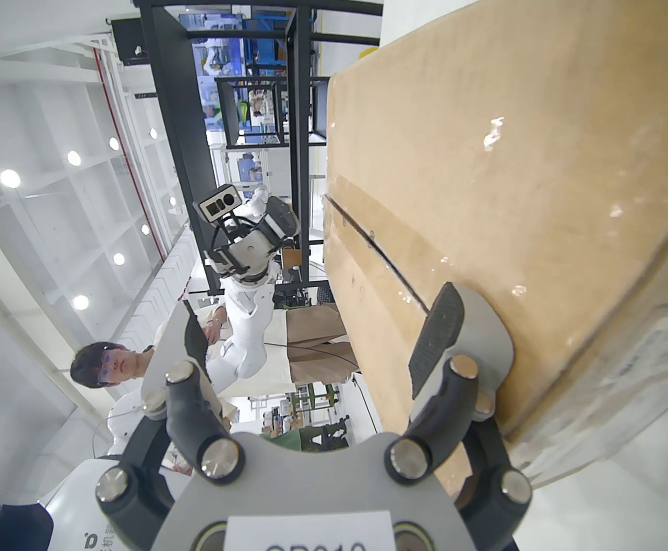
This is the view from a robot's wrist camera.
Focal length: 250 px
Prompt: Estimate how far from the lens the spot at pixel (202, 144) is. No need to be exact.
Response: That's 78 cm.

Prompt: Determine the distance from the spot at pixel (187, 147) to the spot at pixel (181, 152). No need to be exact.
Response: About 5 cm.

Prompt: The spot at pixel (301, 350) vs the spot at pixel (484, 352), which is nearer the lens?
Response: The nearer one is the spot at pixel (484, 352).

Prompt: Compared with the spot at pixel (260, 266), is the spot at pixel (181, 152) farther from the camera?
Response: yep

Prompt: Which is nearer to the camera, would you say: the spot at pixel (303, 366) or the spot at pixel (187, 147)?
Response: The spot at pixel (187, 147) is nearer.

